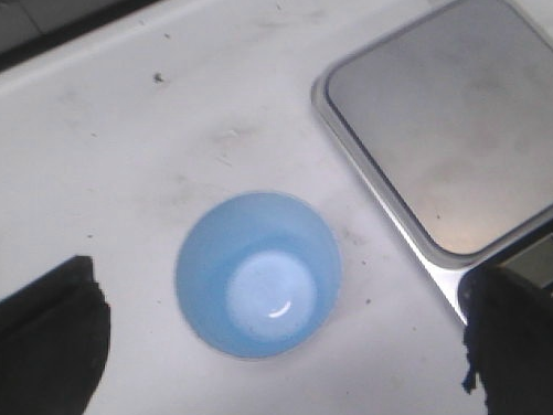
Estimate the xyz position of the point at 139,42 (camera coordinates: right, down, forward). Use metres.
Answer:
(-0.097, -0.117, 0.384)

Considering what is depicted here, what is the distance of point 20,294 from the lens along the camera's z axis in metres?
0.09

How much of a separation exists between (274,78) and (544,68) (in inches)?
6.65

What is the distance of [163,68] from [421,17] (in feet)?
0.58

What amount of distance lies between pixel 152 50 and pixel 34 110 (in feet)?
0.29

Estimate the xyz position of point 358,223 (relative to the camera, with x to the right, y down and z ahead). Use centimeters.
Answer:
(5.0, 1.0, 33.0)

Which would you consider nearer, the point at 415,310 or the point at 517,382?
the point at 517,382

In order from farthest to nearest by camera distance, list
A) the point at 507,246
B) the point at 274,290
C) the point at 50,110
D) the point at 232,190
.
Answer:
the point at 50,110
the point at 232,190
the point at 274,290
the point at 507,246

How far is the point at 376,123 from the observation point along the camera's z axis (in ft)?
1.02

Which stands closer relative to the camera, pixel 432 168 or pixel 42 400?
pixel 42 400

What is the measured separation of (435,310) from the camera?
1.020 ft

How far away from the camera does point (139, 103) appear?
367 millimetres

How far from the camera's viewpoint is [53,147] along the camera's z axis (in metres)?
0.36

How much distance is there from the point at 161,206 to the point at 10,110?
12.9 cm

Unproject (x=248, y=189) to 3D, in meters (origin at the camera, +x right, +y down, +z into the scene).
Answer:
(-0.017, -0.012, 0.342)

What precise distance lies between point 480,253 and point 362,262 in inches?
2.69

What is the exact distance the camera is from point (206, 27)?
38.4 centimetres

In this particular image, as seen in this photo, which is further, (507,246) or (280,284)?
(280,284)

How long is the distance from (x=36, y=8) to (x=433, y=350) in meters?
0.32

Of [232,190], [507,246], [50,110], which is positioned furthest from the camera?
[50,110]

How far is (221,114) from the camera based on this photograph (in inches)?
14.19

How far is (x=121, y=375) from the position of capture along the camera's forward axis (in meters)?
0.31

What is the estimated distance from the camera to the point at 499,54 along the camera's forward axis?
1.045 feet
